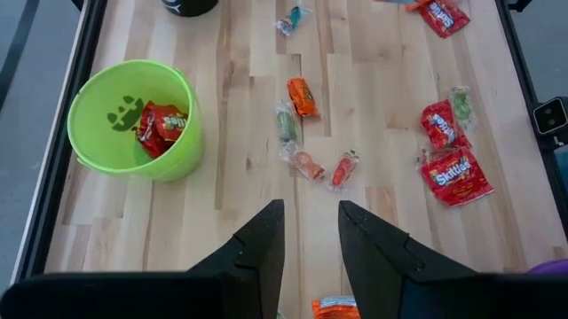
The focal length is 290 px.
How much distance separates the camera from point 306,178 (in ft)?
1.40

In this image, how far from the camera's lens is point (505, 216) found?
40.6 cm

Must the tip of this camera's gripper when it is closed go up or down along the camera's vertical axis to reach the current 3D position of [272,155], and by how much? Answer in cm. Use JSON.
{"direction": "up", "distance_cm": 2.9}

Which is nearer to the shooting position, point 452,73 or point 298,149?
point 298,149

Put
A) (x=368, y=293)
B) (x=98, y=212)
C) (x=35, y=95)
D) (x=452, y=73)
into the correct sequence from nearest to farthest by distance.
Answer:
(x=368, y=293) → (x=98, y=212) → (x=452, y=73) → (x=35, y=95)

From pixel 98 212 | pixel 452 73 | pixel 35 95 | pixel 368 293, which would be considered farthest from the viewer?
pixel 35 95

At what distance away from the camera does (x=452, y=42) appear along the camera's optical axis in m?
0.50

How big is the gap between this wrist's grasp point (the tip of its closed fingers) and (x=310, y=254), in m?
0.30

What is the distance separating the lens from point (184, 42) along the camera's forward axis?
0.50m

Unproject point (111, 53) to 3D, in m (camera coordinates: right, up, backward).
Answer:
(-0.306, 0.190, -0.498)

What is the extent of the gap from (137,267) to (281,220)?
1.258ft

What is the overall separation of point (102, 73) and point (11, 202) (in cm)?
137.2

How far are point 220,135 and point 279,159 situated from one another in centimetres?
10.1

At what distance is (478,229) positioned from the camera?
402 millimetres

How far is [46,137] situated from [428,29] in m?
1.63

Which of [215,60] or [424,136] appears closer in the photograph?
[424,136]

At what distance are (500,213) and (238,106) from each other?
0.42 m

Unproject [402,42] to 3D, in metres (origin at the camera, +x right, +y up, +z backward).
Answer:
(0.203, 0.211, -0.500)

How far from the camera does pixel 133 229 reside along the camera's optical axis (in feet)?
1.33

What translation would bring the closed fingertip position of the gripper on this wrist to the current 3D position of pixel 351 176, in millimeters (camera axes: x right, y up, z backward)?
(87, -2, -317)

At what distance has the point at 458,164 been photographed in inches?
16.50

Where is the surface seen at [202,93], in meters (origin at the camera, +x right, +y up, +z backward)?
(-0.138, 0.113, -0.472)

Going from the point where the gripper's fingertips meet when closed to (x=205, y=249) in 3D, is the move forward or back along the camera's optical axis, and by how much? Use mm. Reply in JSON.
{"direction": "forward", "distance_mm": 288}

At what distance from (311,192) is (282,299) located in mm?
150

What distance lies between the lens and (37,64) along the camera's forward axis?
4.863 feet

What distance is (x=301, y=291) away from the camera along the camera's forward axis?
38.0 cm

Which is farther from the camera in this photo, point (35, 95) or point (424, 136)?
point (35, 95)
